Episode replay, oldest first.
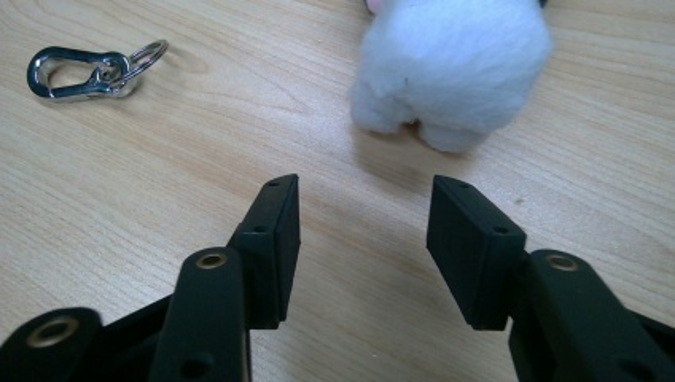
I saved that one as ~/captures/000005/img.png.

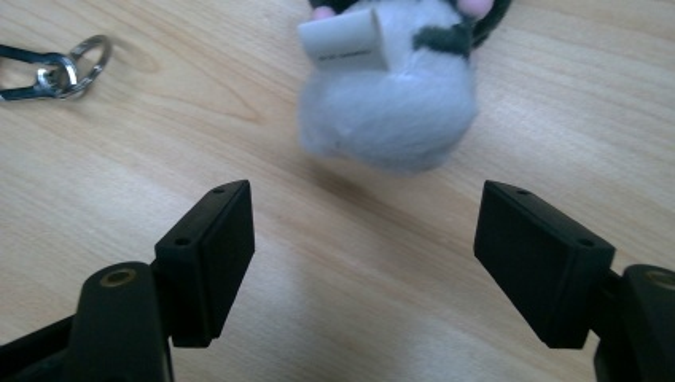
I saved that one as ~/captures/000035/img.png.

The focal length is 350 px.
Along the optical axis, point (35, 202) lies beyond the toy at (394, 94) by 0.060 meters.
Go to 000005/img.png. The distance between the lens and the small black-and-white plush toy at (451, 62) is 0.086 meters.
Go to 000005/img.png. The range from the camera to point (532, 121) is 0.129 meters.
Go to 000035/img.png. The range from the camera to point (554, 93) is 0.135 meters.
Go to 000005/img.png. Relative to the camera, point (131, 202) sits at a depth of 0.131 meters.
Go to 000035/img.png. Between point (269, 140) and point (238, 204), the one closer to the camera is point (238, 204).
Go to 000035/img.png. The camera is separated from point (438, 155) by 0.100 meters.
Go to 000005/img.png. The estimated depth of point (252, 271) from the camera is 0.072 meters.
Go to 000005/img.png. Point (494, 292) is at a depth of 0.074 meters.
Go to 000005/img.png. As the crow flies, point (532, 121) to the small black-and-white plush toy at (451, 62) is 0.063 meters.
